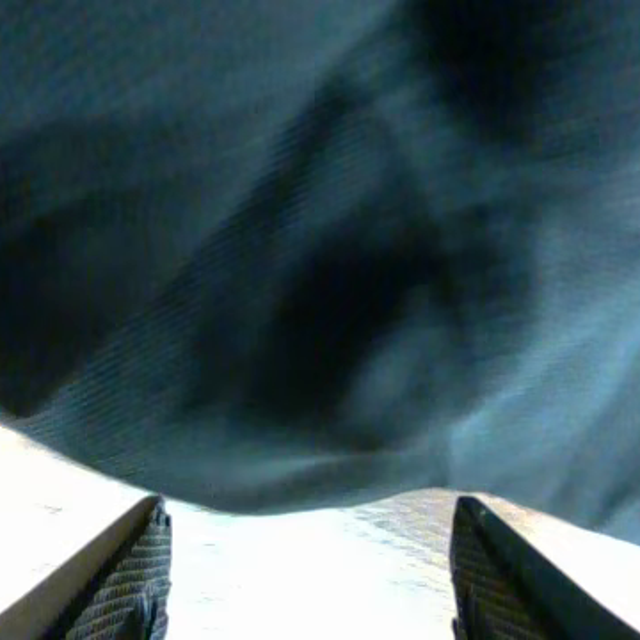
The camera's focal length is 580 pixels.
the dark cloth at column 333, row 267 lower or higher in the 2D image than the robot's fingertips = higher
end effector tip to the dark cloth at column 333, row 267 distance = 2.0 in
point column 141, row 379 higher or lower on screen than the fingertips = higher
